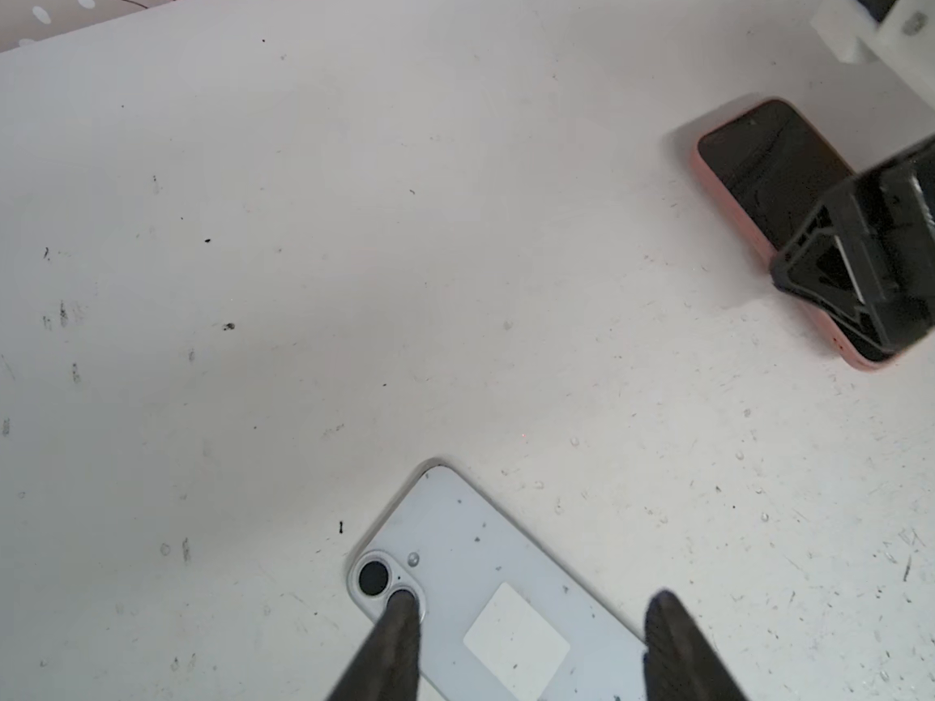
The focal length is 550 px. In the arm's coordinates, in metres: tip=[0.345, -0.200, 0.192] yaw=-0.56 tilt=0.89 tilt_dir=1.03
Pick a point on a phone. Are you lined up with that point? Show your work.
Phone: pixel (529, 657)
Spot straight below the gripper: (529, 592)
Offset right in the picture ≈ 0.000 m
Offset up in the picture ≈ -0.025 m
Picture right, in the arm's axes = (cos(yaw), sin(yaw)) = (cos(-0.56), sin(-0.56)) = (0.847, -0.531)
Picture up, in the arm's axes = (-sin(yaw), cos(yaw)) = (0.531, 0.847)
Move = offset right × picture right + offset up × picture up = 0.000 × (0.847, -0.531) + (-0.025) × (0.531, 0.847) = (-0.013, -0.021) m
Goal = tip + move = (0.345, -0.200) + (-0.013, -0.021) = (0.332, -0.221) m
Distance to move = √((-0.013)² + (-0.021)²) = 0.025 m
Lined up (within 0.02 m)? 0.025 ≥ 0.02, so no
